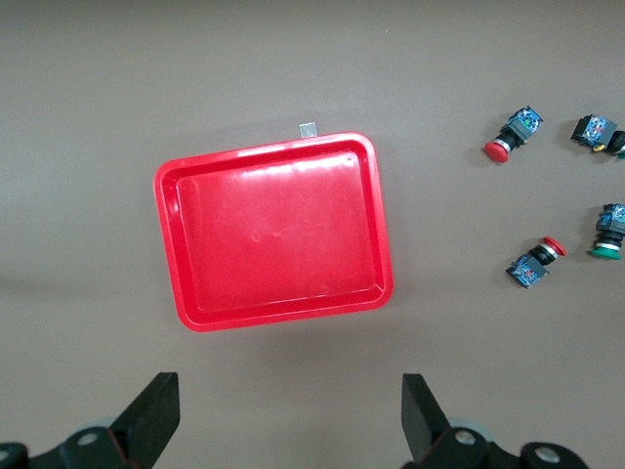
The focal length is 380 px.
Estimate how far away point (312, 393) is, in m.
0.618
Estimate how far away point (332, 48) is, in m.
0.561
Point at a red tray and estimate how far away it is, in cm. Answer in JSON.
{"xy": [273, 230], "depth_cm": 59.0}
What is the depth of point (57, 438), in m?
0.644
